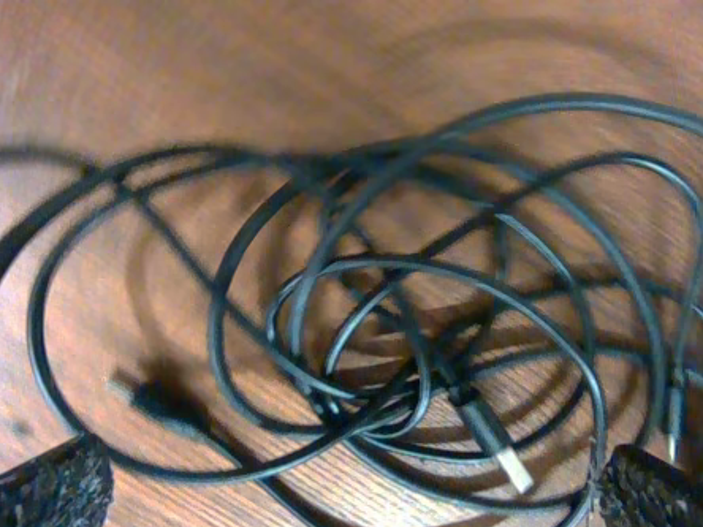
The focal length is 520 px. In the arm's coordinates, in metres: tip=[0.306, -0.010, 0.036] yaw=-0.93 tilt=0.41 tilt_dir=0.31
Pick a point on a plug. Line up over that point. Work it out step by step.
Plug: pixel (478, 417)
Spot straight below the gripper: (342, 401)
Gap right in the image ≈ 0.037 m
Gap up in the image ≈ -0.005 m
Image right, in the arm's axes = (cos(yaw), sin(yaw)) = (cos(-0.93), sin(-0.93)) = (0.598, -0.802)
Image up, in the arm's axes = (-sin(yaw), cos(yaw)) = (0.802, 0.598)
Move = gap right × image right + gap up × image up = 0.037 × (0.598, -0.802) + (-0.005) × (0.802, 0.598) = (0.018, -0.033) m
New position = tip + move = (0.306, -0.010) + (0.018, -0.033) = (0.324, -0.043) m
Distance to move = √(0.018² + (-0.033)²) = 0.038 m
Already lined up (within 0.02 m)? 0.038 ≥ 0.02, so no
